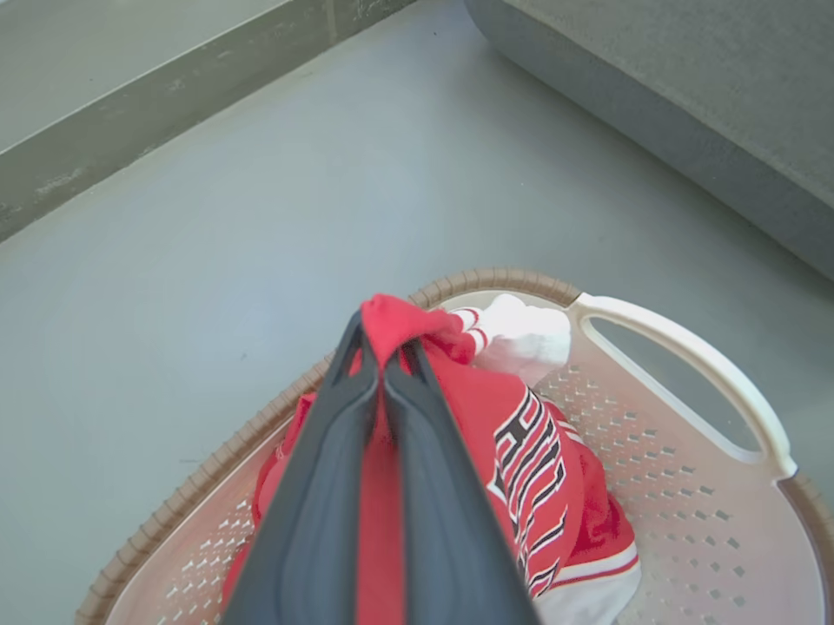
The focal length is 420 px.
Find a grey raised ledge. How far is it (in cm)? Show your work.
Pixel: (28, 165)
Edge pixels: (71, 114), (109, 176)
Size in pixels = √((109 - 71)² + (176 - 114)²) = 73 px
Actual size ≈ 6.7 cm
Distance = focal length × actual size / size in pixels = 420 × 6.7 / 73 = 38.5 cm
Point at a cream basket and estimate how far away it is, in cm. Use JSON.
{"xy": [708, 356], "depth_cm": 17.0}
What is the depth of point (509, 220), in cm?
39.6
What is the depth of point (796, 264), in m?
0.369
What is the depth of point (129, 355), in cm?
34.3
